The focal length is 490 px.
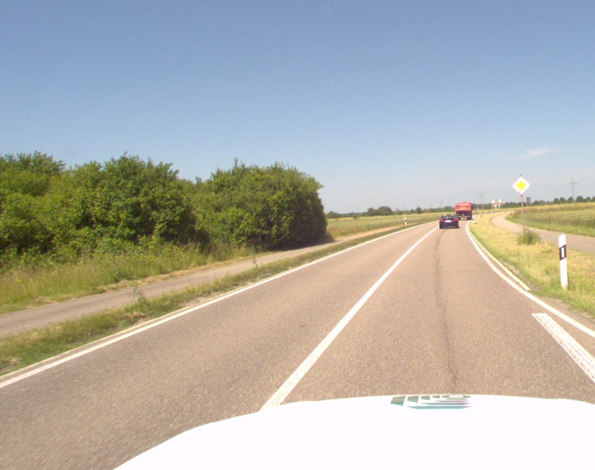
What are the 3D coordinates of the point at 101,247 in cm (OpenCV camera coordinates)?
(-783, 47, 2367)

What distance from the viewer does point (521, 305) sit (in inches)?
293

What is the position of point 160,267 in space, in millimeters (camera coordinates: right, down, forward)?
(-5300, 1301, 22578)

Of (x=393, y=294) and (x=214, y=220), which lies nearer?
(x=393, y=294)

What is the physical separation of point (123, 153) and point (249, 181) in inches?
336

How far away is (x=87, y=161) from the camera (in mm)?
26422

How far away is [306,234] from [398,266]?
2178cm

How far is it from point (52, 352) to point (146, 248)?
1793 centimetres

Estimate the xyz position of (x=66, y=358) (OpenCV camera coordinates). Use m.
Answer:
(-2.48, 1.36, 6.51)

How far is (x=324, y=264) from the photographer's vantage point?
15.7 meters

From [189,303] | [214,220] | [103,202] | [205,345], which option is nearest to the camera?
[205,345]

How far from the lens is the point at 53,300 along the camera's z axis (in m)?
16.3

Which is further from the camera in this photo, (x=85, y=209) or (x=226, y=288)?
(x=85, y=209)

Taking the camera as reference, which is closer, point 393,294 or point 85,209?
point 393,294

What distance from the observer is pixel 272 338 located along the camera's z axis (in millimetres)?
6514

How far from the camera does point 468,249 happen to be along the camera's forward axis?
745 inches

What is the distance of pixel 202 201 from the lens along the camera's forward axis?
3284 centimetres

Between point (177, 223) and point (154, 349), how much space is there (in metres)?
20.2

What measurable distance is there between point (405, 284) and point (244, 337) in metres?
4.75

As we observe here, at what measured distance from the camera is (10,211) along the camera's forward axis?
2224cm

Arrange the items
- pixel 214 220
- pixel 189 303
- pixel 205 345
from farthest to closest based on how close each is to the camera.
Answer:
pixel 214 220 > pixel 189 303 > pixel 205 345

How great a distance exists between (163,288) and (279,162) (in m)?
21.7

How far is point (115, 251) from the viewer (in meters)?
23.9
